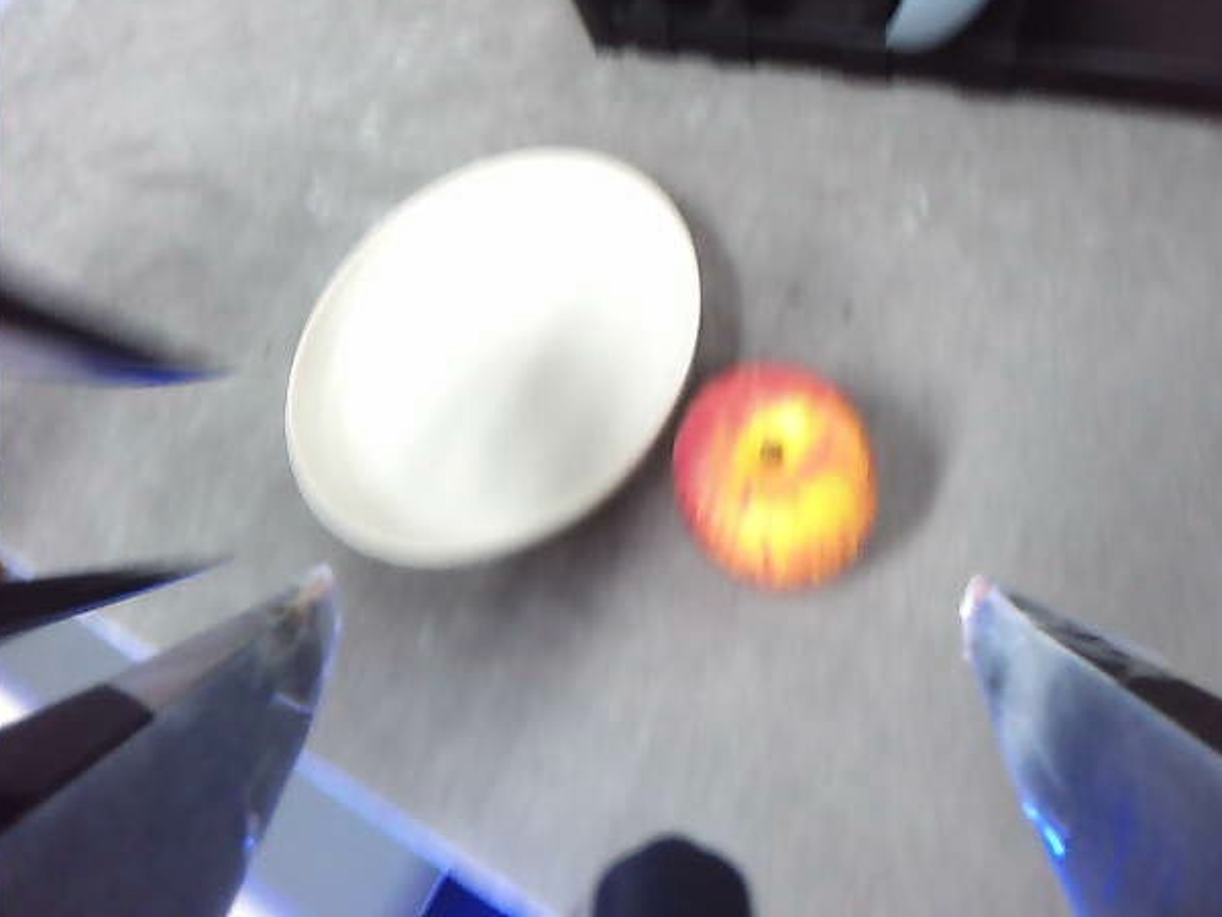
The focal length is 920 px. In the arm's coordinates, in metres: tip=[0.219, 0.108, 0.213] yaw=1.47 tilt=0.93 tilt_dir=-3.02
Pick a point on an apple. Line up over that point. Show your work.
Apple: pixel (774, 473)
Going straight down, the gripper lands at: (824, 806)
Gap right in the image ~ -0.001 m
Gap up in the image ~ 0.090 m
Image right, in the arm's axes = (cos(yaw), sin(yaw)) = (cos(1.47), sin(1.47)) = (0.101, 0.995)
Image up, in the arm's axes = (-sin(yaw), cos(yaw)) = (-0.995, 0.101)
Move = gap right * image right + gap up * image up = -0.001 * (0.101, 0.995) + 0.090 * (-0.995, 0.101) = (-0.090, 0.008) m
New position = tip + move = (0.219, 0.108) + (-0.090, 0.008) = (0.129, 0.116) m
Length of the move = sqrt((-0.090)**2 + 0.008**2) = 0.090 m
Already lined up (within 0.02 m)? 0.090 >= 0.02, so no
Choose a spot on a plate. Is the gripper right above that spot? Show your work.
Plate: pixel (493, 355)
Going straight down, the gripper lands at: (824, 806)
Gap right in the image ~ -0.139 m
Gap up in the image ~ 0.201 m
Image right, in the arm's axes = (cos(yaw), sin(yaw)) = (cos(1.47), sin(1.47)) = (0.101, 0.995)
Image up, in the arm's axes = (-sin(yaw), cos(yaw)) = (-0.995, 0.101)
Move = gap right * image right + gap up * image up = -0.139 * (0.101, 0.995) + 0.201 * (-0.995, 0.101) = (-0.214, -0.118) m
New position = tip + move = (0.219, 0.108) + (-0.214, -0.118) = (0.005, -0.010) m
Length of the move = sqrt((-0.214)**2 + (-0.118)**2) = 0.244 m
Lined up (within 0.02 m)? 0.244 >= 0.02, so no
